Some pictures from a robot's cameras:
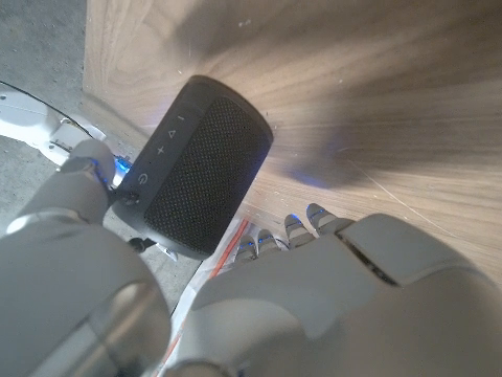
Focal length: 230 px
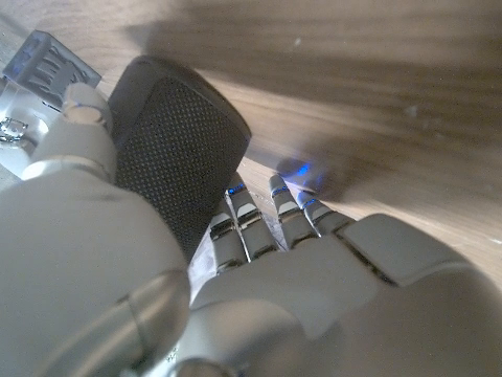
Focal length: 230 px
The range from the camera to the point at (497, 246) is 89 mm.
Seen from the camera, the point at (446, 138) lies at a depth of 59 mm.
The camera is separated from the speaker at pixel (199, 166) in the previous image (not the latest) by 149 mm.
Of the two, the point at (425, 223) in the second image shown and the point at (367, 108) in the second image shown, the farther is the point at (425, 223) in the second image shown.
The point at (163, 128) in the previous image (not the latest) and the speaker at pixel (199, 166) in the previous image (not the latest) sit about 34 mm from each other.
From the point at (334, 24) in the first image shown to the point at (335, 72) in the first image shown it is 20 mm.
